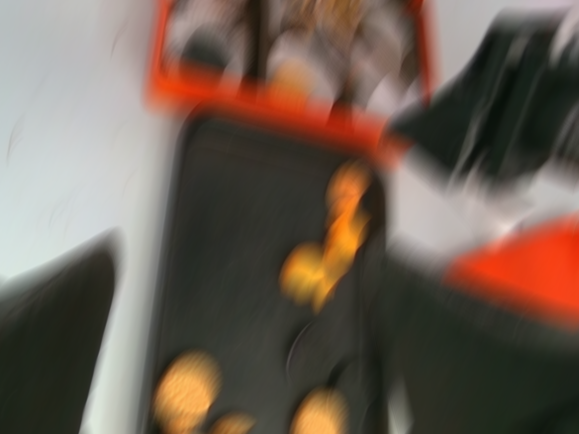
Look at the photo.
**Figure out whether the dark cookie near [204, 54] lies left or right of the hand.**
left

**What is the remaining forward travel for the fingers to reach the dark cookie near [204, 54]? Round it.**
about 30 centimetres

